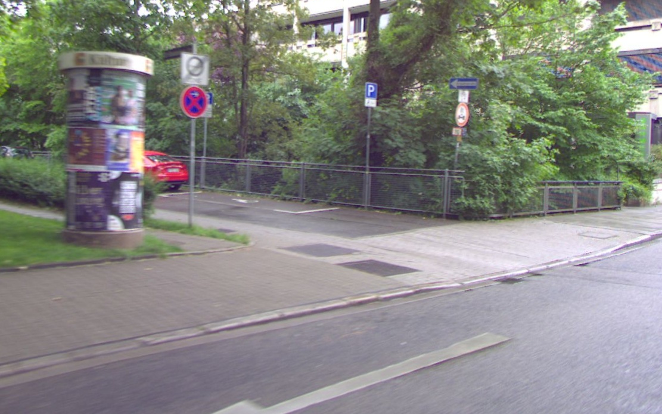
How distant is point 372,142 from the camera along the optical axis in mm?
18660

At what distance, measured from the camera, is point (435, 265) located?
9.41 meters

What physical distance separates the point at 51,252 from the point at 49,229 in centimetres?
181

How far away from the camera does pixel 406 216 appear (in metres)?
15.6

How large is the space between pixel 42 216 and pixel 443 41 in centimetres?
1233

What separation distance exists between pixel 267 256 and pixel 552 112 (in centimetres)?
1543

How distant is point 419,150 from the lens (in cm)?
1706

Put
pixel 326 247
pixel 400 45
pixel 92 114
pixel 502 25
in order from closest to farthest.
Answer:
pixel 92 114, pixel 326 247, pixel 400 45, pixel 502 25

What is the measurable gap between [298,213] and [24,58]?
22.0 m

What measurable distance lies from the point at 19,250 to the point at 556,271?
26.6 feet

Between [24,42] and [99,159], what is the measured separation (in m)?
25.1

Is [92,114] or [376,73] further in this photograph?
[376,73]

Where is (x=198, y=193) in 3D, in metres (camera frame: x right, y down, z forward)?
(-4.50, -0.43, 19.70)

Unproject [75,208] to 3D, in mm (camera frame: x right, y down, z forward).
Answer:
(-3793, 42, 8345)

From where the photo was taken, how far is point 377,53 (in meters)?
18.5

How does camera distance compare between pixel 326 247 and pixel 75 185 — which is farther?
pixel 326 247

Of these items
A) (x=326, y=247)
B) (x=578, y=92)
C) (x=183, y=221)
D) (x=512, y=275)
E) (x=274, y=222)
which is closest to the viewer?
(x=512, y=275)

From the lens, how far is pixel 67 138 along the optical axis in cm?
832

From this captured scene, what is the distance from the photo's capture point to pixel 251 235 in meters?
11.5

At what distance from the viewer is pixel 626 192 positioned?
22977 millimetres

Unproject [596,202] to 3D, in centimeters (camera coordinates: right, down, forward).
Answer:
(950, -23, 2356)

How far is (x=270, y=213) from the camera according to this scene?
15.0 meters
